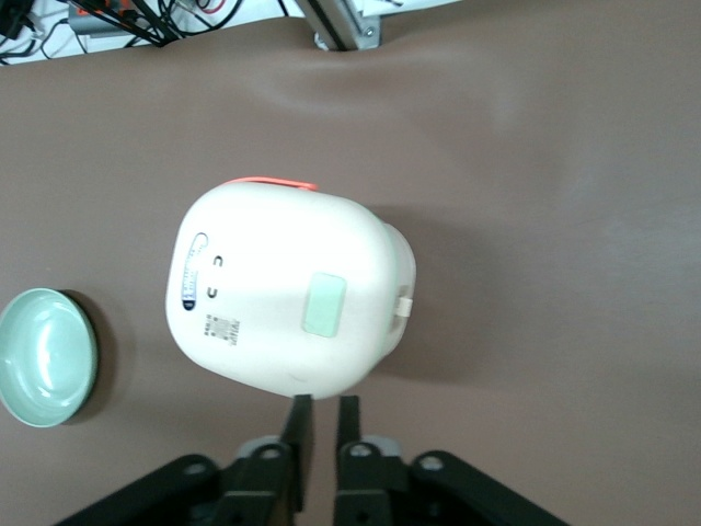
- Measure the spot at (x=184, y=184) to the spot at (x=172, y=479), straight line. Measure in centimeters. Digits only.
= 53.9
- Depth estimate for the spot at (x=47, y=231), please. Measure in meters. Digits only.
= 0.650
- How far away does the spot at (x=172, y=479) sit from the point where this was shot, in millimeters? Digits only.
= 98
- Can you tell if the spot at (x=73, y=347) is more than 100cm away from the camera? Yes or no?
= no
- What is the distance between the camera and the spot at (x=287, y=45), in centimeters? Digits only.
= 52.8
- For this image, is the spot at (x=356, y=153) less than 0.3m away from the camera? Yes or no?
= no
